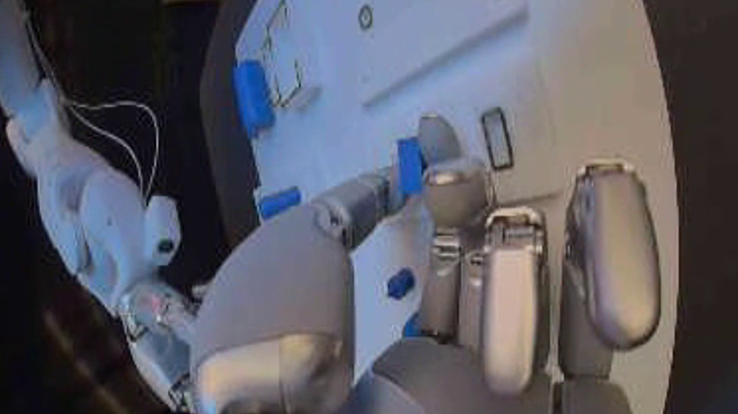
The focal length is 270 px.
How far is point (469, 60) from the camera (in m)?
0.128
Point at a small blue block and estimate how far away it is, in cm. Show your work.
Location: (256, 107)
Edge pixels: (246, 62), (259, 128)
Apparent size = √((259 - 246)² + (128 - 62)²) = 67 px
Real size ≈ 6.0 cm
Distance from the camera = focal length · real size / apparent size = 270 · 6.0 / 67 = 24.2 cm
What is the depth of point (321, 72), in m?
0.201
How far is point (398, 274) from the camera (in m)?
0.182
